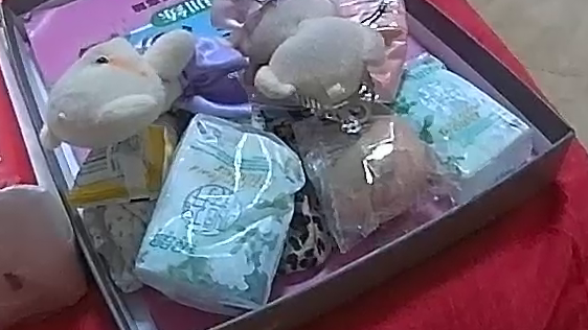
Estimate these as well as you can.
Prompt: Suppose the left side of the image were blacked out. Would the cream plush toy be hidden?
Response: yes

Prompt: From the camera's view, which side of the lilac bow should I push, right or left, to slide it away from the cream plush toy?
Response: left

